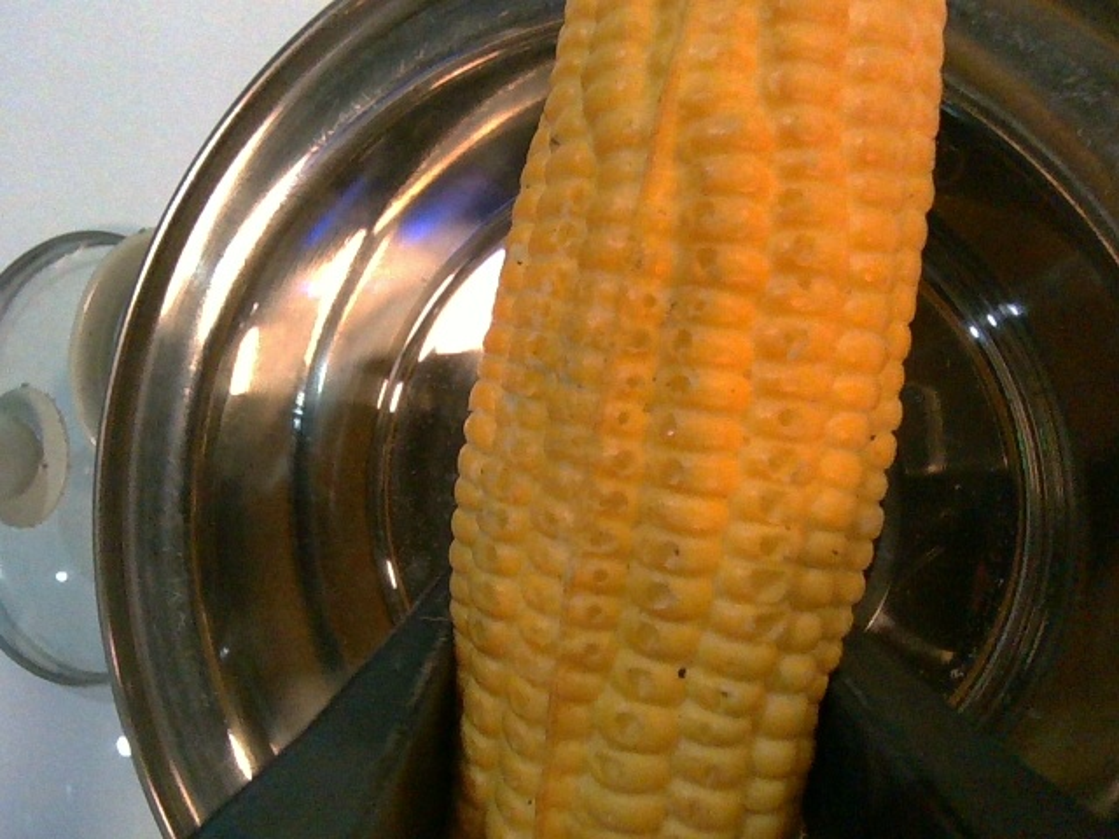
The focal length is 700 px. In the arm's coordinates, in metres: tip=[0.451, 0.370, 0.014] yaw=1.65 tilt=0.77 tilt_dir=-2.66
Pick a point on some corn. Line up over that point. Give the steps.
Corn: at (700, 437)
Where the gripper would land: (614, 583)
Error right in the image ≈ 0.018 m
Error up in the image ≈ 0.016 m
Image right, in the arm's axes = (cos(yaw), sin(yaw)) = (cos(1.65), sin(1.65)) = (-0.079, 0.997)
Image up, in the arm's axes = (-sin(yaw), cos(yaw)) = (-0.997, -0.079)
Move = error right * image right + error up * image up = 0.018 * (-0.079, 0.997) + 0.016 * (-0.997, -0.079) = (-0.017, 0.017) m
Target = tip + move = (0.451, 0.370) + (-0.017, 0.017) = (0.434, 0.387) m
Distance to move = sqrt((-0.017)^2 + 0.017^2) = 0.024 m
Lined up before the move (within 0.02 m)? 0.024 >= 0.02, so no
